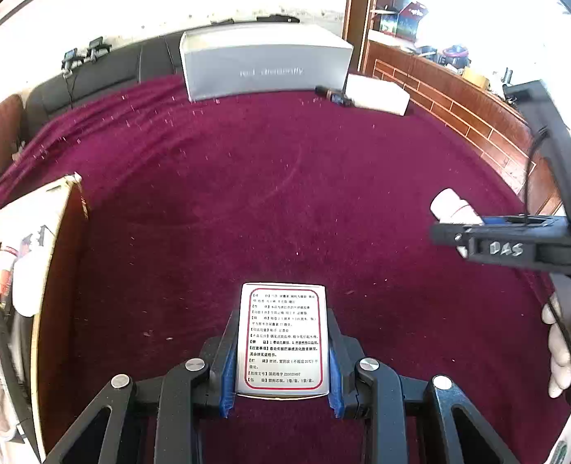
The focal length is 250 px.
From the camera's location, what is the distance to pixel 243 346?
0.083 meters

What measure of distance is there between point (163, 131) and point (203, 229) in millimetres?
201

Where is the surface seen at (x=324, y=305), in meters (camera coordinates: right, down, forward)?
(0.016, 0.029, 0.097)

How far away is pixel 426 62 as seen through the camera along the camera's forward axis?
0.758 m

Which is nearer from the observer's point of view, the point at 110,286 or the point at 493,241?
the point at 493,241

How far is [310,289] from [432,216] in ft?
0.596

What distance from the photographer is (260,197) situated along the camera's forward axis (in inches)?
8.42

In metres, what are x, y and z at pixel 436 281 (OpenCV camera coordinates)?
(0.119, 0.036, 0.168)

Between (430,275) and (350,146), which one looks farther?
(350,146)

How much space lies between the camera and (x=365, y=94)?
1.210ft

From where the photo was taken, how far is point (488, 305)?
154 millimetres

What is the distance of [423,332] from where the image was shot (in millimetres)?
140

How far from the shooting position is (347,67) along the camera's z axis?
384mm

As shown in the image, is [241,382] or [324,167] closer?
[241,382]

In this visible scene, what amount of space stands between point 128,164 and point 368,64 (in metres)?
1.426

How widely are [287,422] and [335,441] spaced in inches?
1.14

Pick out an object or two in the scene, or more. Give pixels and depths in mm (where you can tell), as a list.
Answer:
- small white carton (281, 339): 85 mm
- dark red cloth (237, 181): 225 mm
- open cardboard box (57, 272)

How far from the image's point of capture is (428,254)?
184 millimetres
